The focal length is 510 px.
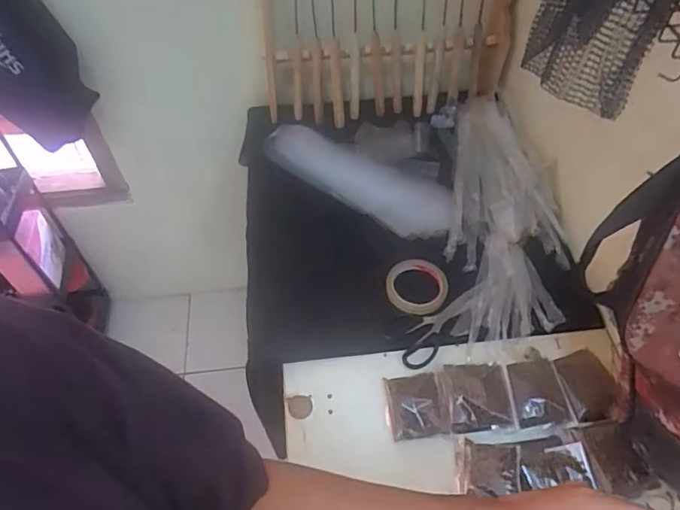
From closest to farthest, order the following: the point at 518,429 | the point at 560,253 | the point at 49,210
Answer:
the point at 518,429
the point at 560,253
the point at 49,210

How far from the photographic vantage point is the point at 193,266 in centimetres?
148.2

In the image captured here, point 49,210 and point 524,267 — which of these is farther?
point 49,210

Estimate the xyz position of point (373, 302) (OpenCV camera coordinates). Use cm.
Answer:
(5.4, 7.7, 82.3)

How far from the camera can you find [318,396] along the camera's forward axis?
718 millimetres

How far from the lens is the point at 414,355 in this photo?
0.745 meters

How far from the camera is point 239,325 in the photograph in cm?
162.8

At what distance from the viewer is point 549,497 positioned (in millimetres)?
390

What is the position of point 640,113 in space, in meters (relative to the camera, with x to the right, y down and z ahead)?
(0.434, -0.204, 0.732)

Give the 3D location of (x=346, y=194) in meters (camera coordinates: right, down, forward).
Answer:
(0.012, -0.113, 0.946)

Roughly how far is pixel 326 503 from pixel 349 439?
11.58 inches

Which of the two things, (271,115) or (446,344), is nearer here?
(446,344)

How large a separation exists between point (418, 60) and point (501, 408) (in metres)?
0.705

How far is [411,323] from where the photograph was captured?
0.776 meters

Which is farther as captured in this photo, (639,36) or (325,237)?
(325,237)

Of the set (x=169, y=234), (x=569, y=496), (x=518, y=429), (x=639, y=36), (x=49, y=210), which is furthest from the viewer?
(x=169, y=234)

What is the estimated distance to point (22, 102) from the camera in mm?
870

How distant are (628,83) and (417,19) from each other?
96.7 centimetres

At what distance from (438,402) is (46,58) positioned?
86.3 centimetres

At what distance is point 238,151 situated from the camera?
1.201 m

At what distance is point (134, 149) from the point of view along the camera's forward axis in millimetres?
1196

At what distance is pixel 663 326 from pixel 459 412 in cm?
32.0

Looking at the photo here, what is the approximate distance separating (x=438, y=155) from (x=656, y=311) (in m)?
0.618
